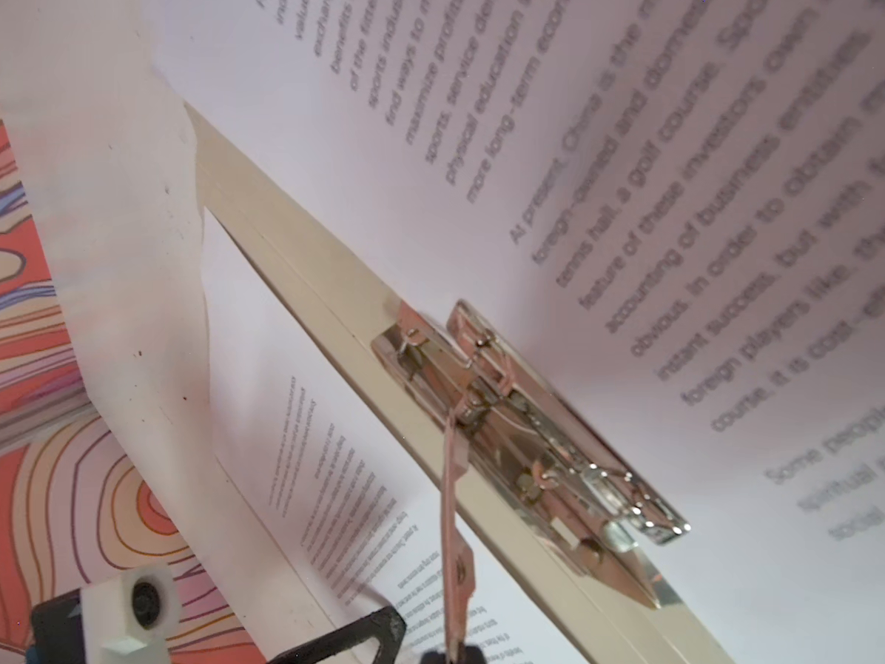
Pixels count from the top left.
> Please estimate the real-world length of the metal clip @ [559, 474], taking its longest visible dimension.
A: 8.2 inches
B: 36.5 inches
C: 17.3 inches
D: 3.9 inches
D
